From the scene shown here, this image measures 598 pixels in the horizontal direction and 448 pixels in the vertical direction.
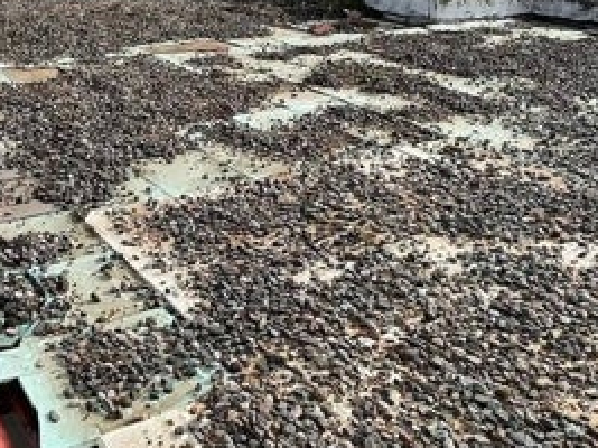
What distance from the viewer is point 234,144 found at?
678cm

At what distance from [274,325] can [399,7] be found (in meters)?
10.6

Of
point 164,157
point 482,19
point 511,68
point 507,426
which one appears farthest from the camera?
point 482,19

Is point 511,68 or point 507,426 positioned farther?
point 511,68

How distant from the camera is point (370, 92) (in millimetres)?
8869

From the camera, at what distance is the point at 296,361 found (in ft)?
12.4

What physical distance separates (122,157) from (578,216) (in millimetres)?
3720

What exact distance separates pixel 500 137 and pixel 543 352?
3.78m

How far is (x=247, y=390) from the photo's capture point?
3505 millimetres

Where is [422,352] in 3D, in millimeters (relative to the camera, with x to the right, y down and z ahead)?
(614, 687, 3974)

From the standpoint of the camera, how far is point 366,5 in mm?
14032

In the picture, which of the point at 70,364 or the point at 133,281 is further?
the point at 133,281

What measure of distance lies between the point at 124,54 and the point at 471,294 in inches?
283

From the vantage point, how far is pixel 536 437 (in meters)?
3.48

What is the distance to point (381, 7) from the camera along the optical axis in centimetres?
1378

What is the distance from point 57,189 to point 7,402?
239cm

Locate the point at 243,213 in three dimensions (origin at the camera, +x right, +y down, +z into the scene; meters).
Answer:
(-0.47, -0.08, 5.36)

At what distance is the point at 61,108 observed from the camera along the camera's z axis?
735 cm

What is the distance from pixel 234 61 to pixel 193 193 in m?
4.84

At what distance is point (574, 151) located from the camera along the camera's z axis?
23.7 feet

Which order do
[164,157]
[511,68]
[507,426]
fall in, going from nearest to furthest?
[507,426] → [164,157] → [511,68]

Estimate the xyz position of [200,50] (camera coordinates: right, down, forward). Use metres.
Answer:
(-1.58, -2.69, 10.66)

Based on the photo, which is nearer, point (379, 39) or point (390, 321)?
point (390, 321)
